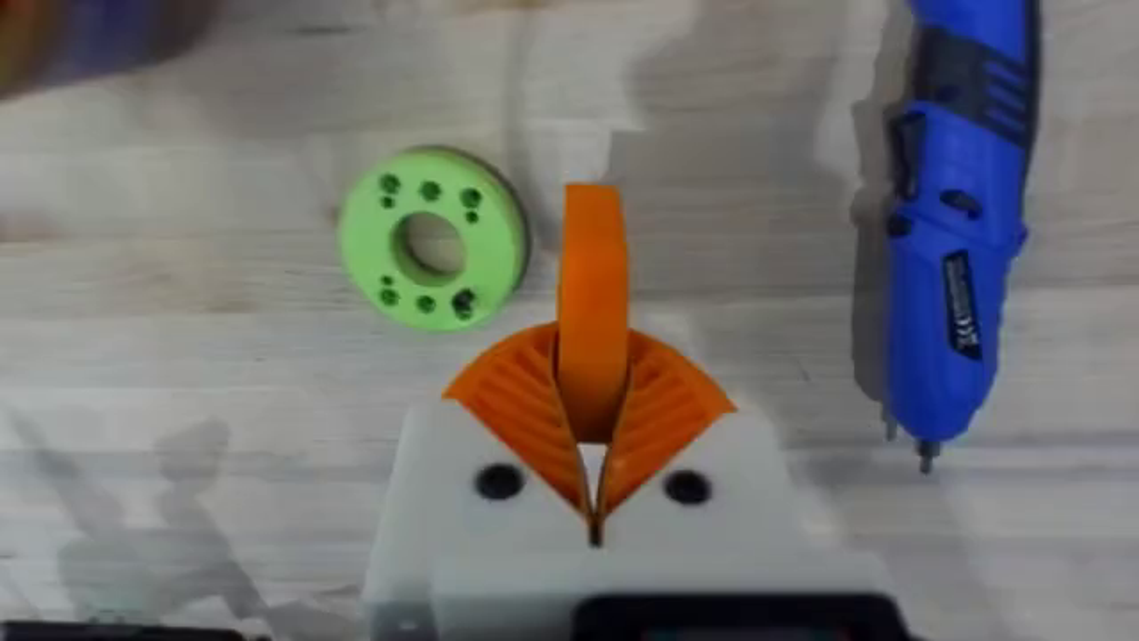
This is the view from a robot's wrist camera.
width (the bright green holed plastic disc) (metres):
0.091
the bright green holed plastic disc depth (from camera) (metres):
0.302
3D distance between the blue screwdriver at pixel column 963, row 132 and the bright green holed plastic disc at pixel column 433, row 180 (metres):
0.222
